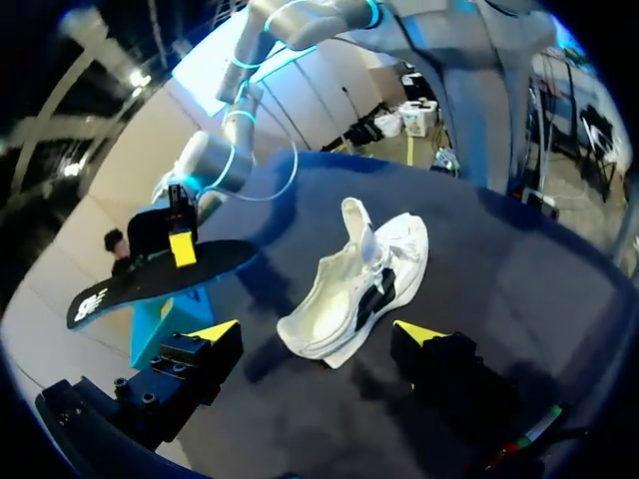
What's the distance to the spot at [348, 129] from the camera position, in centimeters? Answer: 235.1 cm
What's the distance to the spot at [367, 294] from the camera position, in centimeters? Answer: 26.3 cm
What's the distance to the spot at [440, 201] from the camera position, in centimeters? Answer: 38.0 cm
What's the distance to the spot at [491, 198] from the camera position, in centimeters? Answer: 31.4 cm
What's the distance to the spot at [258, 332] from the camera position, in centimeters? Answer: 40.9 cm
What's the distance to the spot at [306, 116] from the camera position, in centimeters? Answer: 208.0 cm
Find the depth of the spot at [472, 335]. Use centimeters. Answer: 22.0 cm
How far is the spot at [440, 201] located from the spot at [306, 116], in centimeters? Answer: 221.6 cm
